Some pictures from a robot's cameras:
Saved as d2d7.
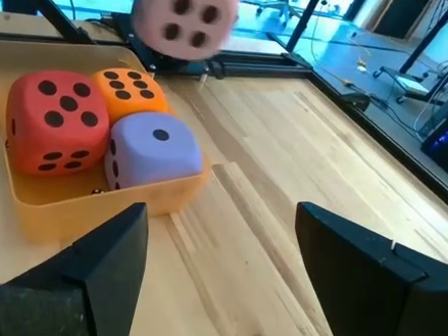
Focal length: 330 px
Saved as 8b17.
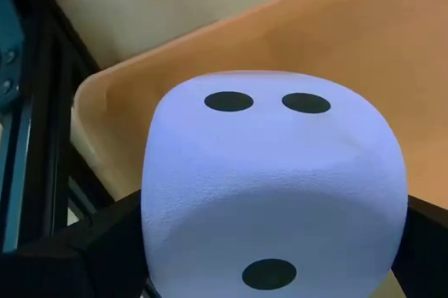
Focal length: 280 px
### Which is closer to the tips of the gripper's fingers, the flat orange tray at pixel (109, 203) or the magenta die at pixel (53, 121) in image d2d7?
flat orange tray

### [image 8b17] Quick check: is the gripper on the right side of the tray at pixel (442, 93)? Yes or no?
No.

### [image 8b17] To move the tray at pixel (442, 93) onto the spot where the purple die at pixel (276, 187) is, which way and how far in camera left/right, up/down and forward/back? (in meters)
left: 0.118, down: 0.044 and back: 0.100

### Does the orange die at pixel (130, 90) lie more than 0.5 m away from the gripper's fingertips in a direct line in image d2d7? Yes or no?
No.

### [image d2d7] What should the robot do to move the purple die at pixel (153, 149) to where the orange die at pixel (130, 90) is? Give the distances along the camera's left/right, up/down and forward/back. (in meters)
left: 0.032, up: 0.066 and forward: 0.051

